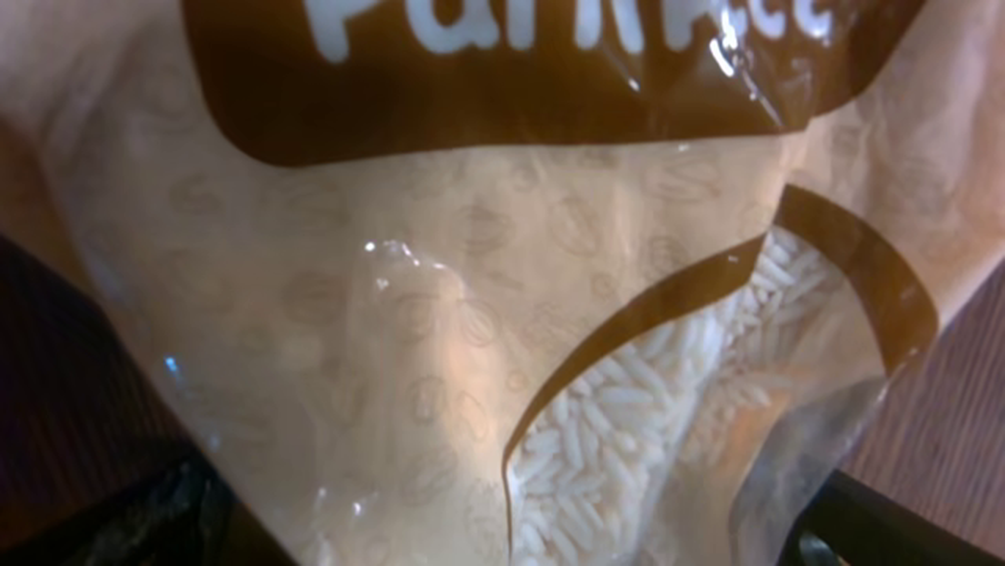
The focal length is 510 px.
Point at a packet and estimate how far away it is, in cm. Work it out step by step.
Position in the image: (531, 257)
Opposite edges: (93, 283), (979, 283)
Apparent span = 979 - 93 = 886 px
Physical span ~ 9.1 cm
Distance from the camera = focal length * physical span / apparent span = 510 * 9.1 / 886 = 5.2 cm
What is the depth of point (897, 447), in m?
0.109
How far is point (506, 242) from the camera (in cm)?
5.0
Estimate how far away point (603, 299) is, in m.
0.053
